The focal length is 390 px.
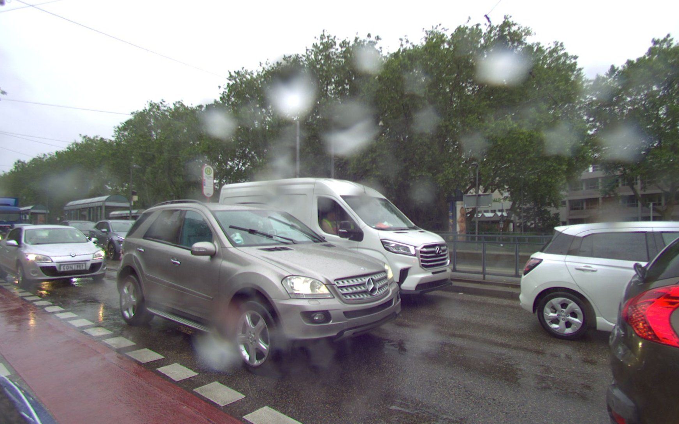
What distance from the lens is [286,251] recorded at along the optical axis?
4.16 metres

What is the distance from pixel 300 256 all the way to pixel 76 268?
25.9ft

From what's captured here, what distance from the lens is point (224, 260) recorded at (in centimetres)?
426

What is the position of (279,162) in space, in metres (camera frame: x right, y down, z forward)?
(-6.67, -5.33, 42.83)

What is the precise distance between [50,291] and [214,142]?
126 feet

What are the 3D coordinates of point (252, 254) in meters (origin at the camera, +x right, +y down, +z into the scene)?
(-0.89, 0.42, 3.95)

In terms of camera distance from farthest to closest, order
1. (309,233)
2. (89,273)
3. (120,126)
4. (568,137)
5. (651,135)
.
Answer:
(120,126)
(651,135)
(568,137)
(89,273)
(309,233)

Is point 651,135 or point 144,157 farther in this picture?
point 144,157

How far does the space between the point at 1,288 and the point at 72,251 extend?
1.74 m

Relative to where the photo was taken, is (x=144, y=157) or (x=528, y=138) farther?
(x=144, y=157)

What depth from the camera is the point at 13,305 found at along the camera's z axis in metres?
7.01

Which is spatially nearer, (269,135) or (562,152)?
(562,152)

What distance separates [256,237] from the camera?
18.8ft

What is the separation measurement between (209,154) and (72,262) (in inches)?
1412

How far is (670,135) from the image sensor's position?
38.7 metres

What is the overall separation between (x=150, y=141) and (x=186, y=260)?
192 feet

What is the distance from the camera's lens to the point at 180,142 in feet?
172

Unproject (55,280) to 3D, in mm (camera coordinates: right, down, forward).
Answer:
(-6552, 1536, 8920)

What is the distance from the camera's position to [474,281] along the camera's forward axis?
865 centimetres

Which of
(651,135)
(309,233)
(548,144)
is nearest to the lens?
(309,233)

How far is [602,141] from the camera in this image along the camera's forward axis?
41.6m

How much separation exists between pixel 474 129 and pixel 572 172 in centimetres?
915

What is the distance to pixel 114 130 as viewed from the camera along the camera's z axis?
234 ft
